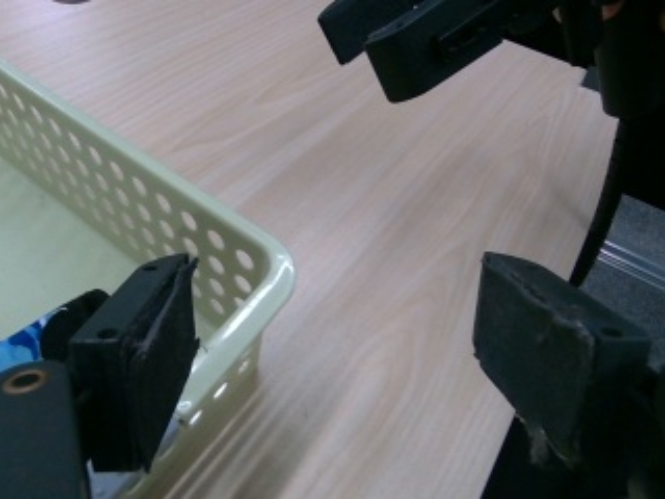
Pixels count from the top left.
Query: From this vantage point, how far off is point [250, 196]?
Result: Point [250, 196] sits about 29.3 cm away.
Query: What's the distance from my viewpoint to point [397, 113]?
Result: Its depth is about 38.0 cm.
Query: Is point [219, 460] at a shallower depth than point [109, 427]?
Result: no
